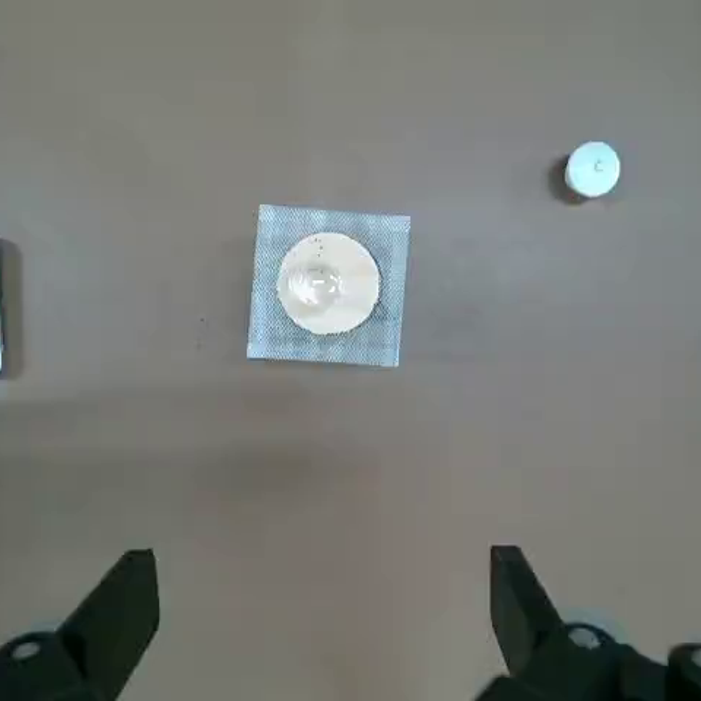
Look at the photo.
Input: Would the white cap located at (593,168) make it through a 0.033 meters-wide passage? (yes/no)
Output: no
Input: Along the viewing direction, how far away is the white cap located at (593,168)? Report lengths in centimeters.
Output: 54.5
